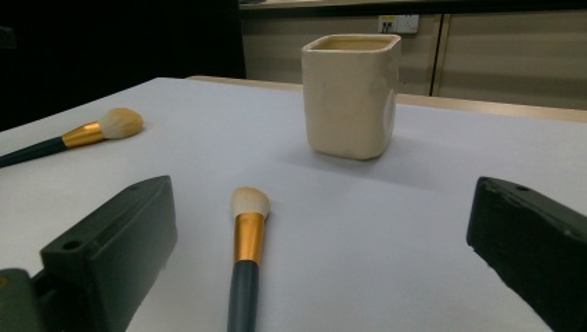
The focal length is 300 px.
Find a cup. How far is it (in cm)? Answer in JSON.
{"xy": [349, 61], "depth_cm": 25.4}
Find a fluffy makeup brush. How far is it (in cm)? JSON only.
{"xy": [119, 125], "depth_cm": 39.8}
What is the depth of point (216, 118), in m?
0.440
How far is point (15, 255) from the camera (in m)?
0.234
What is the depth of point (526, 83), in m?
1.236
